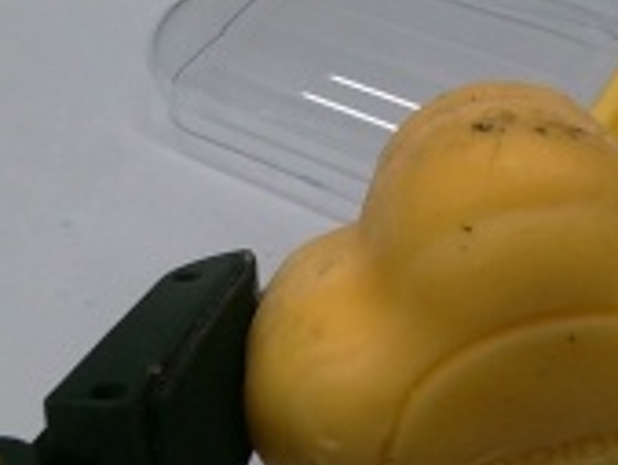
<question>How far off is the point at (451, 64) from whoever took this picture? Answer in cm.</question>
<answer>I'd estimate 24.5 cm.</answer>
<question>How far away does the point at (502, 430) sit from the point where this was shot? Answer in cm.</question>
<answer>Its depth is about 7.1 cm.</answer>
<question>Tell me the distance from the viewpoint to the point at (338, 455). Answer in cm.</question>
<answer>Close to 7.4 cm.</answer>
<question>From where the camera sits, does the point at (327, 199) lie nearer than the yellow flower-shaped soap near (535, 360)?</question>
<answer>No.</answer>
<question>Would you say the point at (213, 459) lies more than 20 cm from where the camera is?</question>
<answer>No.</answer>
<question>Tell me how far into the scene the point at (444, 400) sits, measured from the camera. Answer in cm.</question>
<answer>Roughly 7.0 cm.</answer>
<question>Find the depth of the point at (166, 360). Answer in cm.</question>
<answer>It's 7.3 cm away.</answer>
